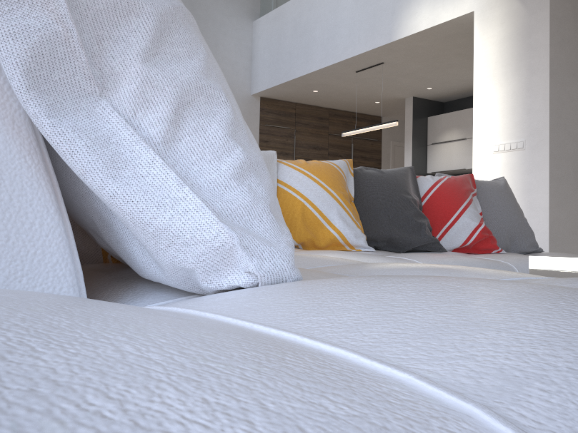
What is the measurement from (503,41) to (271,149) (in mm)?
4393

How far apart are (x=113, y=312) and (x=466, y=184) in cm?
292

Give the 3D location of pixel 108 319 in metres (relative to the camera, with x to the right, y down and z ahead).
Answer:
(-0.07, 0.04, 0.26)

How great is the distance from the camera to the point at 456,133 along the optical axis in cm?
835

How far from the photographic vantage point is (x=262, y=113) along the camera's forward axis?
8.97 m

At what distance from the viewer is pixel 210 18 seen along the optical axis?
857cm

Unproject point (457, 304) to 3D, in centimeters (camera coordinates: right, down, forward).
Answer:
(10, 5, 36)

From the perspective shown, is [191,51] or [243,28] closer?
[191,51]

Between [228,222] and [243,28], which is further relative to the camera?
[243,28]

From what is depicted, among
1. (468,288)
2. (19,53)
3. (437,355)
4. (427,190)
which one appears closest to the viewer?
(437,355)

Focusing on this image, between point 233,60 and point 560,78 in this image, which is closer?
point 560,78

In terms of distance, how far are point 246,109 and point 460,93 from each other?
2.93m

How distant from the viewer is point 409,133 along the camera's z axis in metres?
8.71

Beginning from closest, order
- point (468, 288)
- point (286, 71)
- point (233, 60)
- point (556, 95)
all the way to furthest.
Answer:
point (468, 288) → point (556, 95) → point (286, 71) → point (233, 60)

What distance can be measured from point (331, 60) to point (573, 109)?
9.98 feet

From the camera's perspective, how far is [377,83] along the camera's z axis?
26.3 ft

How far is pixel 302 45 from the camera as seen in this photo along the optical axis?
25.5 feet

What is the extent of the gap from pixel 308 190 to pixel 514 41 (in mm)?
3375

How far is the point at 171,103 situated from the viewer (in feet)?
1.90

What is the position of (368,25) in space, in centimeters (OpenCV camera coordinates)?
(84, -203, 669)

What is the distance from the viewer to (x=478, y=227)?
9.47ft

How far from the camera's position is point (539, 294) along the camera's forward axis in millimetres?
397

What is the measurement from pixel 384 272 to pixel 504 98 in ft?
15.1
